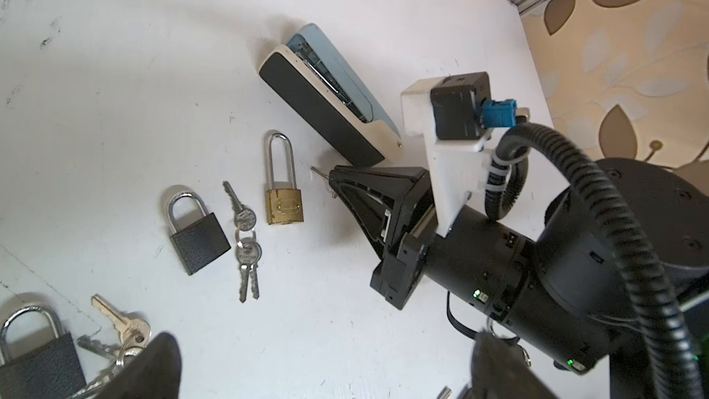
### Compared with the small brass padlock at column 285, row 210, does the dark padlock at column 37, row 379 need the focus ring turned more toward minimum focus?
Yes.

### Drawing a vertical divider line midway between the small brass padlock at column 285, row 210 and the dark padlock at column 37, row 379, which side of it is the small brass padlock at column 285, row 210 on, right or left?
Right.

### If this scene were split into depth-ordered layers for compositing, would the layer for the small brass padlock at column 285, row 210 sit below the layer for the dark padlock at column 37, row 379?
Yes.

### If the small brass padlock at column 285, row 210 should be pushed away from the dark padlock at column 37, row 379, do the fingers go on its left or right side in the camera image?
Left.

